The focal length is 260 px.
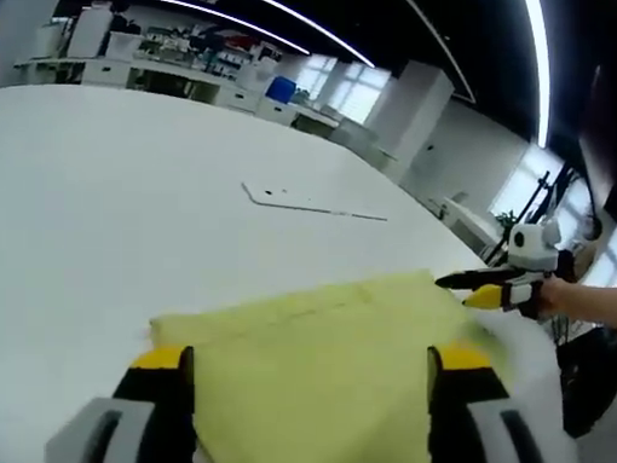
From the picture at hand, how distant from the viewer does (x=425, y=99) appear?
3742mm

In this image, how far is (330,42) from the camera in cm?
510.1

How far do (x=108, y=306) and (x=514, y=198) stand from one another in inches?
209.63

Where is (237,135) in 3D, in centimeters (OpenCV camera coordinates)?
(-15.8, -21.5, 53.0)

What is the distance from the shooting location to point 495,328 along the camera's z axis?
0.34 meters

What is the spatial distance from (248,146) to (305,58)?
7610mm

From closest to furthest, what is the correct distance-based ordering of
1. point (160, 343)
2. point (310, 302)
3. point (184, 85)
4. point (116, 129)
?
point (160, 343)
point (310, 302)
point (116, 129)
point (184, 85)

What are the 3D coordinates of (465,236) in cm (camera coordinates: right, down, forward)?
(161.3, 3.4, 227.8)

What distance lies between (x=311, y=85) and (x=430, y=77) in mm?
3515

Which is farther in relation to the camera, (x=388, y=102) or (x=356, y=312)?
(x=388, y=102)

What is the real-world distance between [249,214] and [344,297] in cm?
13.7

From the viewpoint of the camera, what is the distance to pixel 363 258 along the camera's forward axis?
0.32m

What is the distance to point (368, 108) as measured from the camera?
5.16 meters

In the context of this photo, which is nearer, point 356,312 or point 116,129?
point 356,312

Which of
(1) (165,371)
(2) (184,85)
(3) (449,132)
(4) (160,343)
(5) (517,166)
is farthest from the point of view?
(3) (449,132)

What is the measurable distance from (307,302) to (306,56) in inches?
315.61

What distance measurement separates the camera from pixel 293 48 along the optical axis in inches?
238.56

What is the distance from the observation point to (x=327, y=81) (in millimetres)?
6010

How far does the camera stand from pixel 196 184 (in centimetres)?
28.0

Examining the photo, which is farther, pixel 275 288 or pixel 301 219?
pixel 301 219

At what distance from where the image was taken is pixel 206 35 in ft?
13.90

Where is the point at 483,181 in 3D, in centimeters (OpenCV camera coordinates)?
(336.9, -99.4, 403.0)

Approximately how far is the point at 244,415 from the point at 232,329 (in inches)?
2.25
